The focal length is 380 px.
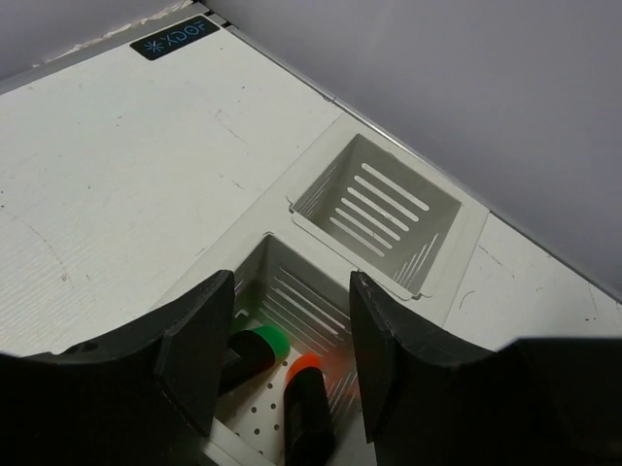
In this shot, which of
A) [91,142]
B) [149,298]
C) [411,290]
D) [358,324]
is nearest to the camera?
[358,324]

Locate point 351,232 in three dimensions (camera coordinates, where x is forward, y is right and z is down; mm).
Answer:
(296, 37, -3)

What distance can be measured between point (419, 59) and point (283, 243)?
0.336 meters

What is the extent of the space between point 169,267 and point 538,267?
1.175ft

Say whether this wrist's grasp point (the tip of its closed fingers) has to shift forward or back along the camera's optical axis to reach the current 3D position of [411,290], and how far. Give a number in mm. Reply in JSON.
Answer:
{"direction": "forward", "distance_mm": 45}

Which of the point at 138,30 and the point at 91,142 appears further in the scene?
the point at 138,30

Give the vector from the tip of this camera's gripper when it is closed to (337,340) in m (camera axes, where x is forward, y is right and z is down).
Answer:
(0.063, 0.024, 0.041)

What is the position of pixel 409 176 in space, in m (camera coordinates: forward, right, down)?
(0.229, 0.064, -0.036)

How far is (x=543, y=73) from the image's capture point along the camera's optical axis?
0.357 metres

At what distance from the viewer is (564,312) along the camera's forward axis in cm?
36.8

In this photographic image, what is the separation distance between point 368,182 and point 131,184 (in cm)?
20.1

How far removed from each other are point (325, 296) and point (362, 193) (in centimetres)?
9.8

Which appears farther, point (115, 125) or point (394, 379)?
point (115, 125)

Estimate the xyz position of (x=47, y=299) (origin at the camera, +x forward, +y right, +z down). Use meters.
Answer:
(0.259, -0.176, 0.043)

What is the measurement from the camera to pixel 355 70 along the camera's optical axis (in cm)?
46.2

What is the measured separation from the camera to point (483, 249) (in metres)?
0.384

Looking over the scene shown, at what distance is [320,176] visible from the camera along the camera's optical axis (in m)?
0.205

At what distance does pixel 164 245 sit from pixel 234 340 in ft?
0.437

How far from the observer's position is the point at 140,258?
29.0cm

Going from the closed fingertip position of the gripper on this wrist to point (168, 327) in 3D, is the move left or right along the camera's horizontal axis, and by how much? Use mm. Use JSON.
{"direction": "left", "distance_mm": 26}

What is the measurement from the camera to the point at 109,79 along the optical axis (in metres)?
0.376

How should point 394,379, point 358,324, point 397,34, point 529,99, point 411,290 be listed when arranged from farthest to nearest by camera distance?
point 397,34 → point 529,99 → point 411,290 → point 358,324 → point 394,379

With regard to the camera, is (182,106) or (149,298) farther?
(182,106)

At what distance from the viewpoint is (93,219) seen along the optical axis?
29.7cm

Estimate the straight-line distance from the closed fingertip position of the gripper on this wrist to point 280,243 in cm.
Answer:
3.1

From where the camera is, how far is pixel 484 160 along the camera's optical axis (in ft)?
1.439

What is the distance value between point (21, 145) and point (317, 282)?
0.958 feet
